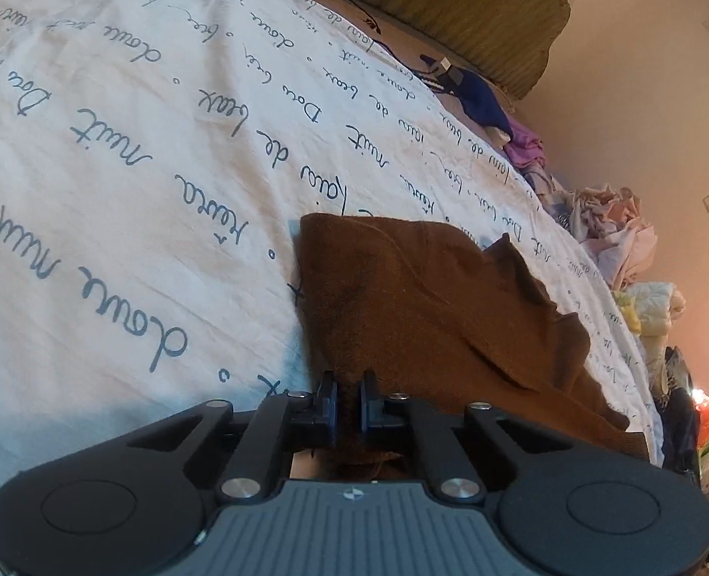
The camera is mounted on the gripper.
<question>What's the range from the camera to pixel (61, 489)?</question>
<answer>Roughly 46 millimeters from the viewpoint.</answer>
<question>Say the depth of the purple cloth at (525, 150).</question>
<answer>The depth is 858 millimeters.</answer>
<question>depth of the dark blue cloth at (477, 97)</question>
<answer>780 millimeters or so.</answer>
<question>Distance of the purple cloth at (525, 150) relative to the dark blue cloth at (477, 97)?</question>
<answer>It's about 194 millimeters.</answer>
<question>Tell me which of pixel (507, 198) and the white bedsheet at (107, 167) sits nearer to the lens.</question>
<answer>The white bedsheet at (107, 167), it seems.</answer>
